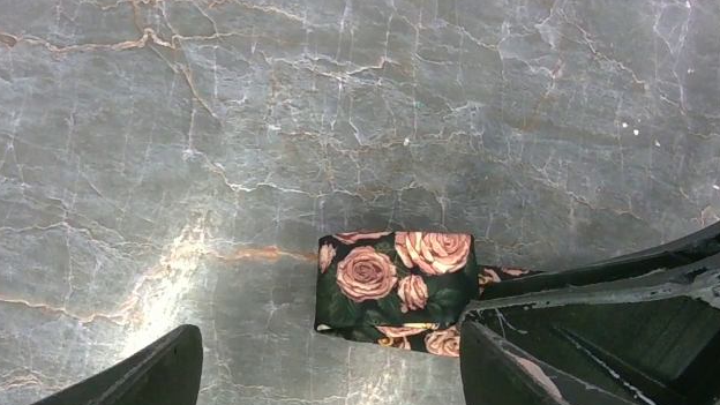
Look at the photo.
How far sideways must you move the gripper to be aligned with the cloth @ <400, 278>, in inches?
I'd say 1.1in right.
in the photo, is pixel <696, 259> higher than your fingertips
Yes.
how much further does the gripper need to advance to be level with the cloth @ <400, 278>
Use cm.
Approximately 4.5cm.
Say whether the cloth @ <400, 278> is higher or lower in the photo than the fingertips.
The cloth @ <400, 278> is higher in the photo.
